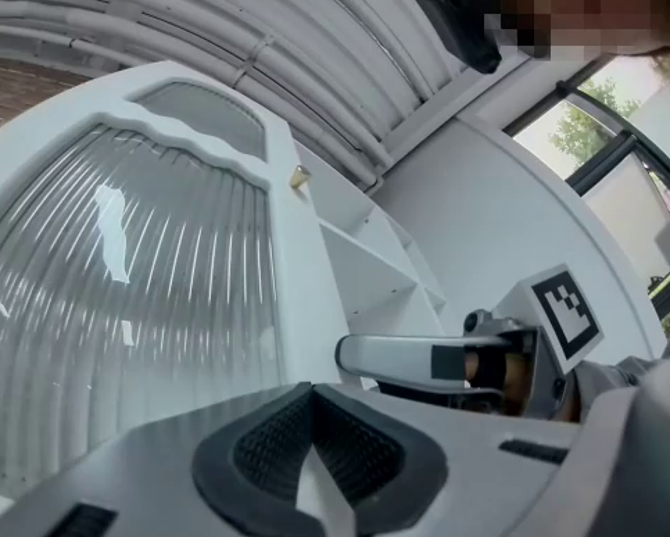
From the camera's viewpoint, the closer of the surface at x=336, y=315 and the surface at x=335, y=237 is the surface at x=336, y=315.
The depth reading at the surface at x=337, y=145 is 111.9 cm.
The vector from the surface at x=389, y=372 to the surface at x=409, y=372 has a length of 1.2 cm.
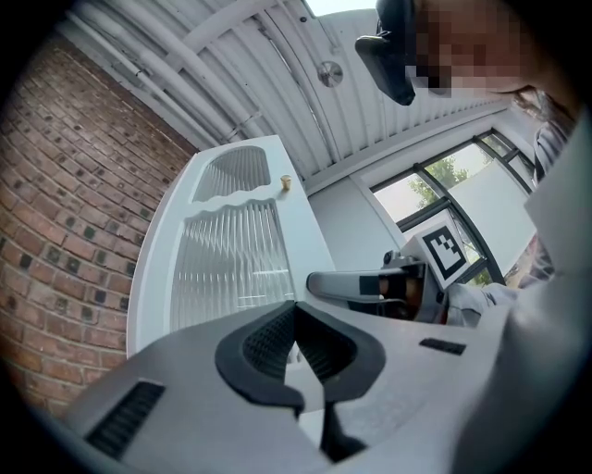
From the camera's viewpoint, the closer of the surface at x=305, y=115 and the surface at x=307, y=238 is the surface at x=307, y=238.
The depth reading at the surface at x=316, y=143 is 147.4 cm.
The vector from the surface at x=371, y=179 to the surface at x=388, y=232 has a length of 89.3 cm.
